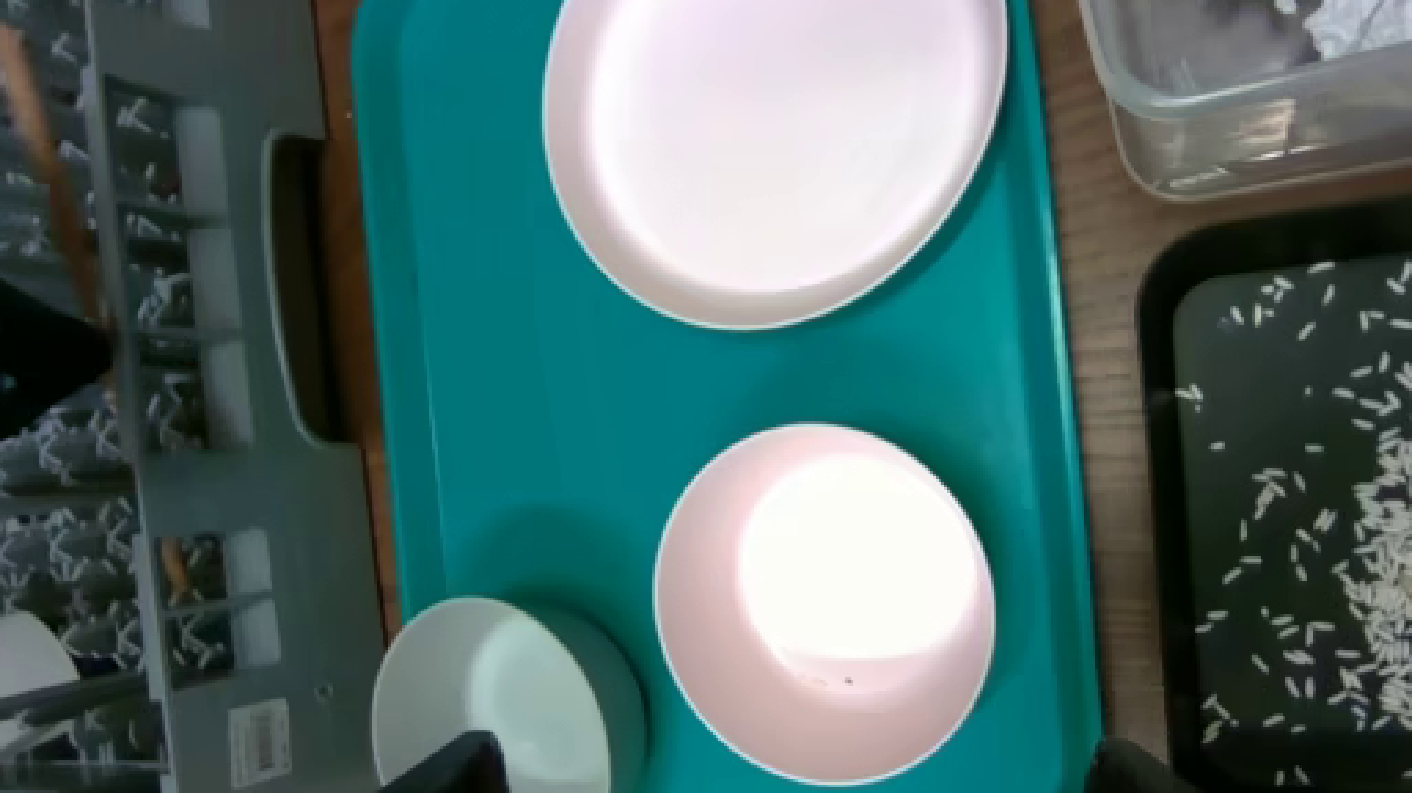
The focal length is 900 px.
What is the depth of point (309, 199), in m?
0.448
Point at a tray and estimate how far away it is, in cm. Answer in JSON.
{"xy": [568, 400], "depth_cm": 38.8}
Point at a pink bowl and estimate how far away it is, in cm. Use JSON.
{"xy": [827, 585], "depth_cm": 33.5}
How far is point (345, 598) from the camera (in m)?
0.423
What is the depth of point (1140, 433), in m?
0.298
